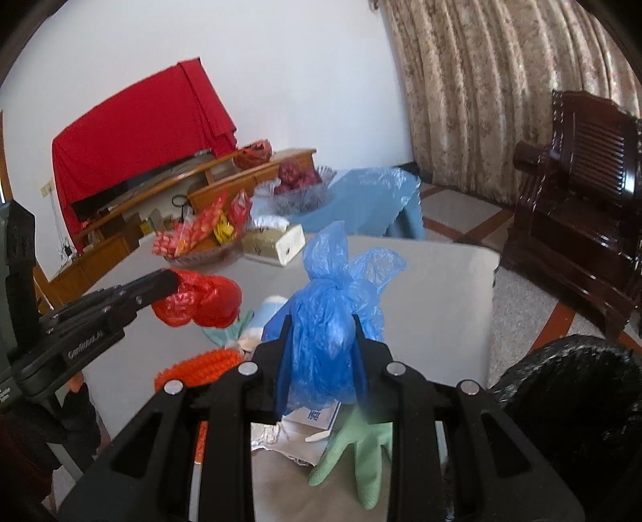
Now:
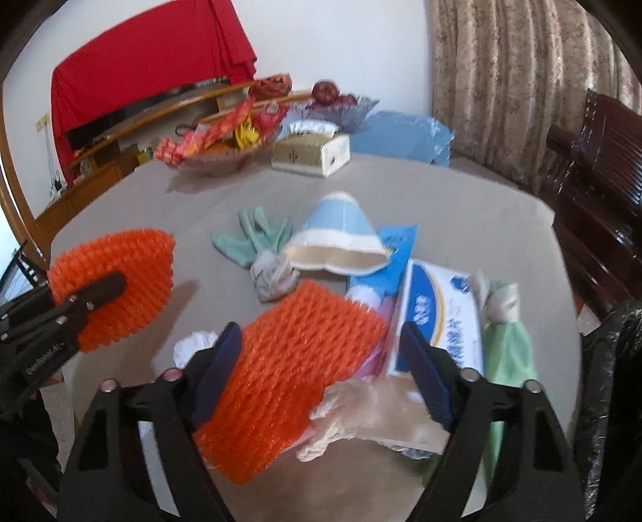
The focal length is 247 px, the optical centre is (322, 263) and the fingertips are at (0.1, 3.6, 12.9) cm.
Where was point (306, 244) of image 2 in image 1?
[250, 337]
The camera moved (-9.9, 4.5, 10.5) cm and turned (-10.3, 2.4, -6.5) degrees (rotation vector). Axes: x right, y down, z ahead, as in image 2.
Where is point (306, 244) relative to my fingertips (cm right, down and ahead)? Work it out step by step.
In image 1: (250, 337)
Lens distortion: too large to triangulate
Depth by eye ≈ 19.6 cm
Right of the camera = (x − centre x) × depth / focal length = (306 − 322) × 19.6 / 247 = -1.3 cm
Down from the camera = (y − centre y) × depth / focal length = (244 − 263) × 19.6 / 247 = -1.5 cm
From the fingertips = (right, down, depth) − fingertips = (-1.3, -1.5, 19.6) − (0.1, 3.6, 12.9) = (-1.4, -5.1, 6.7) cm
Would closing now pinch that exact spot? no
